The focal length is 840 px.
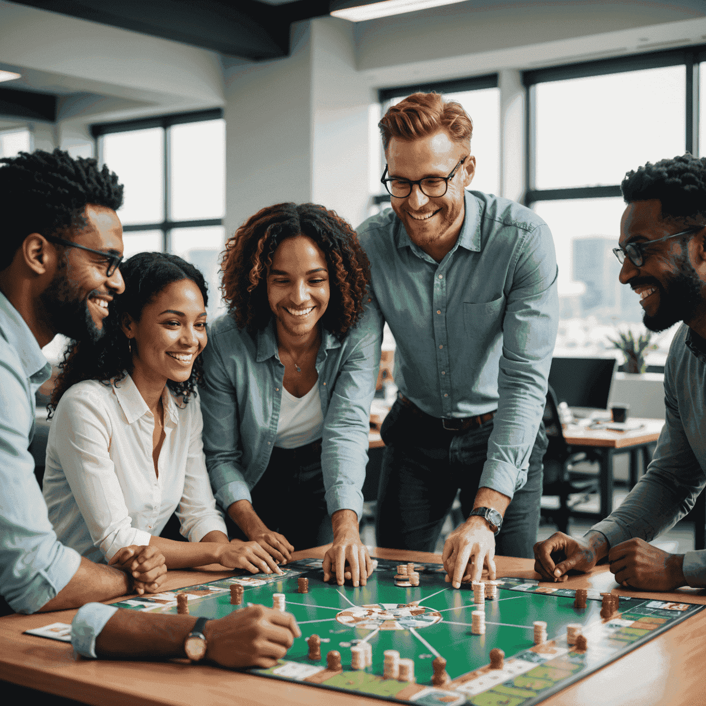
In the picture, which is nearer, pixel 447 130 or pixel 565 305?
pixel 447 130

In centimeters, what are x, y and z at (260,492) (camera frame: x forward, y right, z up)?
(232, -26, -38)

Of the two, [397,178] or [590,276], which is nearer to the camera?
[397,178]

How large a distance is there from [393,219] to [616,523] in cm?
103

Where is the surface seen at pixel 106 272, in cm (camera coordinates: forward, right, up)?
(165, -48, 16)

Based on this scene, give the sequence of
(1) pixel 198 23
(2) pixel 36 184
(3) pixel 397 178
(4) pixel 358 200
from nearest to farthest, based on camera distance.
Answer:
(2) pixel 36 184, (3) pixel 397 178, (1) pixel 198 23, (4) pixel 358 200

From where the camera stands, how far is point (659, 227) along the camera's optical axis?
180cm

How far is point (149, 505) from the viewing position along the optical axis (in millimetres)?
2010

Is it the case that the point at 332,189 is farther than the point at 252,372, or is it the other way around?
the point at 332,189

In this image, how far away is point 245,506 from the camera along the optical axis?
7.06ft

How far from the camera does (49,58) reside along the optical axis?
258 inches

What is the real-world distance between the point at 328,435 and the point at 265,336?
313 millimetres

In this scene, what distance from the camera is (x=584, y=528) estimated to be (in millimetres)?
6000

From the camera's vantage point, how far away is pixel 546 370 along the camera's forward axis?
2.19m

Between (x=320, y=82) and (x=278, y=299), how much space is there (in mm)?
5273

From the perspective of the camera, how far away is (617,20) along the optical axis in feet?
19.4

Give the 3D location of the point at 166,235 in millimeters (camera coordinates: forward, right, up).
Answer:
(8789, -1951, 1231)

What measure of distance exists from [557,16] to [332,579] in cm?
544

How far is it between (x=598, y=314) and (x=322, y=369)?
5098 millimetres

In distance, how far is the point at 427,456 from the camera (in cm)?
233

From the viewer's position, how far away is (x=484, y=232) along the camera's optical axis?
7.47 feet

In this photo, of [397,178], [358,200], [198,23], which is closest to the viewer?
[397,178]

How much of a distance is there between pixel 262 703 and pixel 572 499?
17.2 ft
